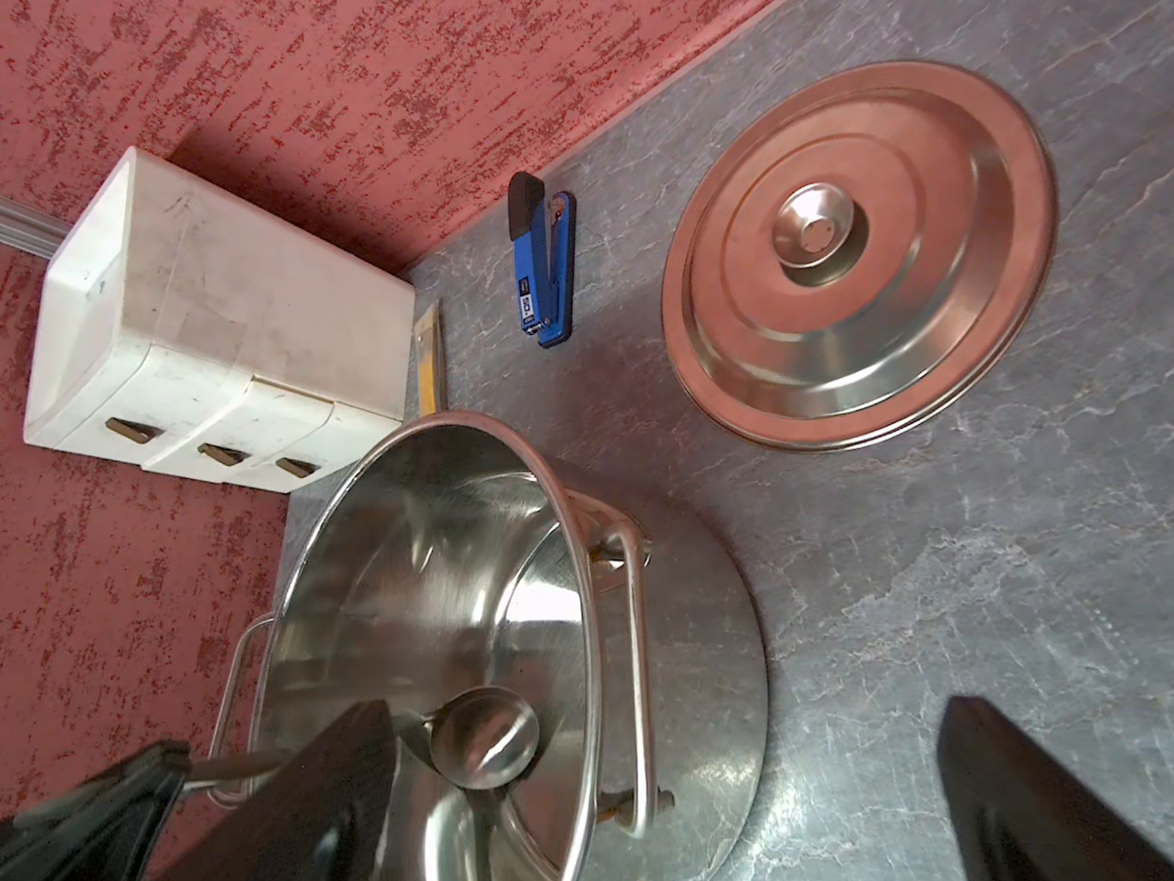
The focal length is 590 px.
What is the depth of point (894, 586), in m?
0.326
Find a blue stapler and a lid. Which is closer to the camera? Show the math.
Blue stapler: at (541, 222), depth ≈ 54.9 cm
Lid: at (859, 255), depth ≈ 37.2 cm
Compare the depths: 37.2 < 54.9
Closer to the camera: lid
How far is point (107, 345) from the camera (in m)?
0.483
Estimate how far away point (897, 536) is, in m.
0.332
